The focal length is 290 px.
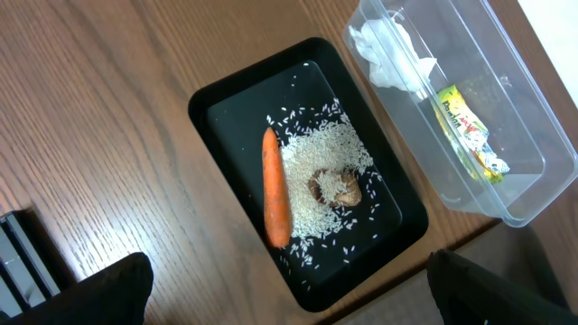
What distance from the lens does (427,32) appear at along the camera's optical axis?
16.13 inches

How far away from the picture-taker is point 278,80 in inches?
14.42

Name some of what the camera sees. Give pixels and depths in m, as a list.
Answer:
- carrot (275, 188): 0.331 m

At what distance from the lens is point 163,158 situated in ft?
1.08

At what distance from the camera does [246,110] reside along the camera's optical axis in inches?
13.91

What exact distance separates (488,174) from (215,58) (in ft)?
1.21

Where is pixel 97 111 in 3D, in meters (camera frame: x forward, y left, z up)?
(0.318, 0.213, 0.057)

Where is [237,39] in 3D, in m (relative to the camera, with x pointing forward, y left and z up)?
(0.361, 0.066, 0.153)

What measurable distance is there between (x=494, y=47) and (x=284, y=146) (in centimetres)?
28.3

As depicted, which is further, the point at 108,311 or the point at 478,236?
the point at 478,236

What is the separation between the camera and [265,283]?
0.34 metres

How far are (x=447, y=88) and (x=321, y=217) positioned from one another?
0.26 metres

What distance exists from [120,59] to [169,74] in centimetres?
5.4

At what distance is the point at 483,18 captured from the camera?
34.6cm

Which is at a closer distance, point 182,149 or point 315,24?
point 182,149

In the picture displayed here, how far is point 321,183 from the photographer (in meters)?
0.34

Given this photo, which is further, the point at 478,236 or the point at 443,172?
the point at 478,236

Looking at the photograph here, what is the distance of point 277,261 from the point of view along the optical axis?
343 millimetres
